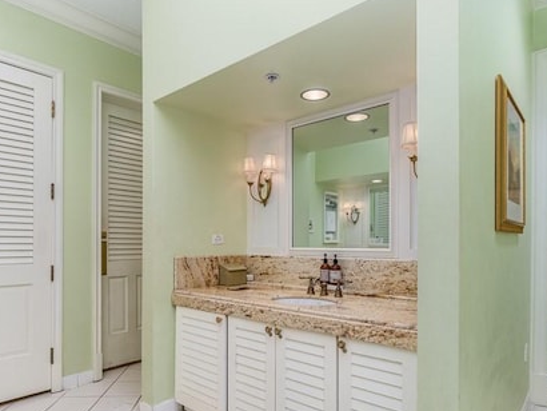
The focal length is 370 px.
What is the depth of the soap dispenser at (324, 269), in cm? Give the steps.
Edge pixels: (326, 253), (324, 282)
True span ≈ 19.1 cm
Span in pixels = √((326 - 324)² + (282 - 253)²) = 29 px
Depth = focal length · true span / span in pixels = 370 · 19.1 / 29 = 243.7 cm
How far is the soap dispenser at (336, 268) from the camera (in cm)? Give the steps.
Edge pixels: (336, 253), (336, 283)
True span ≈ 19.0 cm
Span in pixels = 283 - 253 = 30 px
Depth = focal length · true span / span in pixels = 370 · 19.0 / 30 = 234.3 cm
